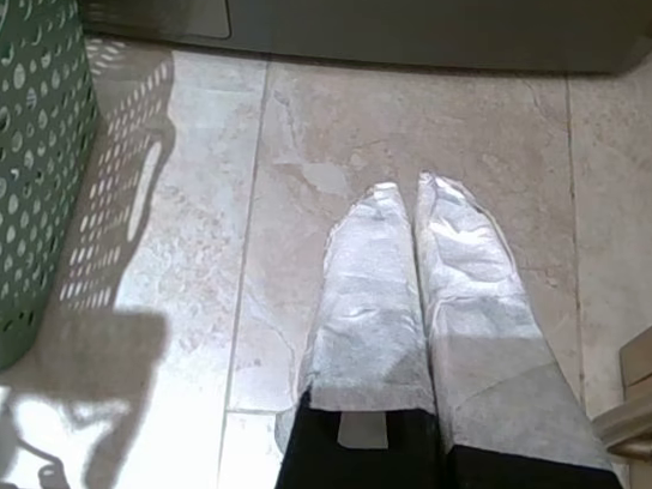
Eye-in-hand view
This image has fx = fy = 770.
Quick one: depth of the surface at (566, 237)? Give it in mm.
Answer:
About 772 mm.
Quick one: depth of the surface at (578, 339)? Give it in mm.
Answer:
It's 733 mm away.
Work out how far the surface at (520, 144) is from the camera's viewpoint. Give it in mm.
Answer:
810 mm from the camera.
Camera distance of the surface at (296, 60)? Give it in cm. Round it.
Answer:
The surface at (296, 60) sits about 84 cm away.
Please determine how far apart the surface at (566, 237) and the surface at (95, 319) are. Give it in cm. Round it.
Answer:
About 47 cm.
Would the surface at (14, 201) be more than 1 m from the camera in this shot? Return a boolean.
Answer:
False
